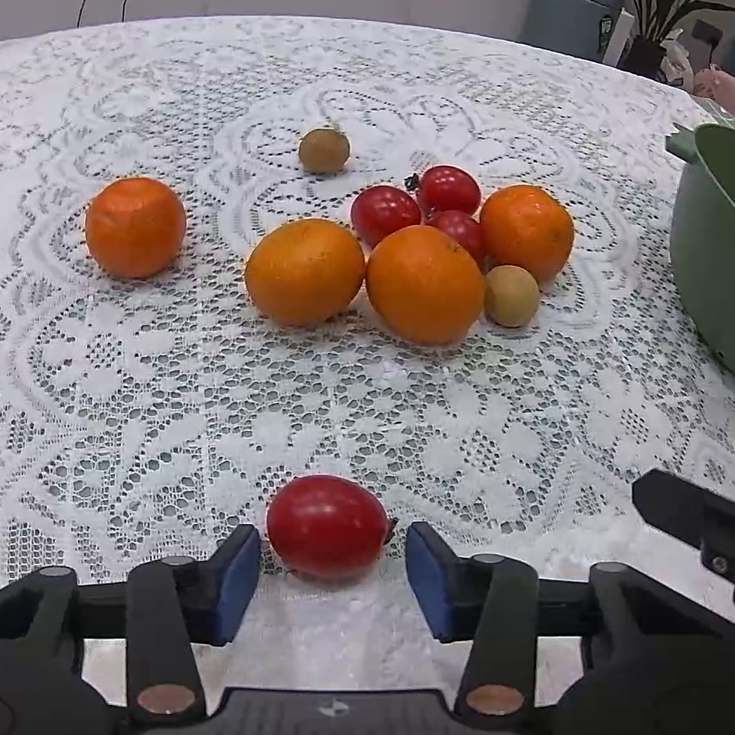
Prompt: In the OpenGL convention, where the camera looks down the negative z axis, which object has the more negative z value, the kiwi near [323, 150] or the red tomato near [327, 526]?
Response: the kiwi

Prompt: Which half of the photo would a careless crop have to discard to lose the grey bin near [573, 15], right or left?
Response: right

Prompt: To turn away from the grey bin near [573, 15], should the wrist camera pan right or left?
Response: left

